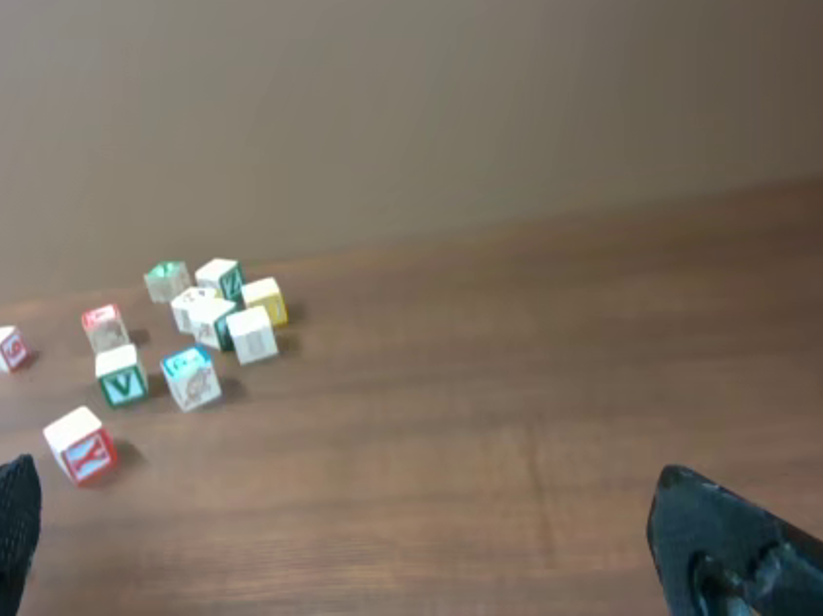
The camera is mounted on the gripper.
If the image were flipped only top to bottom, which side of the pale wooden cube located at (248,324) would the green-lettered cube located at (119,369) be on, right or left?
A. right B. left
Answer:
B
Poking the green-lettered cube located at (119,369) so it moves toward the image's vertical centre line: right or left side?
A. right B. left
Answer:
B
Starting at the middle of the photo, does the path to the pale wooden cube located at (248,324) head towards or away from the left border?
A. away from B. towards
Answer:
B
